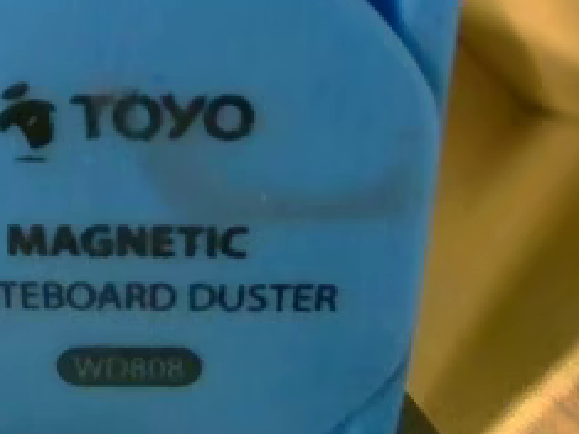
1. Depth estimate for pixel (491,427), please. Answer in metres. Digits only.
0.198
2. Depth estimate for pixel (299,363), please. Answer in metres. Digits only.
0.065
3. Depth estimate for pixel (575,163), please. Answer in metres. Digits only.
0.242
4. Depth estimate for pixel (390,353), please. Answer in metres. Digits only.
0.066
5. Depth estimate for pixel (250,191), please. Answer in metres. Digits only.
0.058
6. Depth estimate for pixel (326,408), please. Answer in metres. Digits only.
0.067
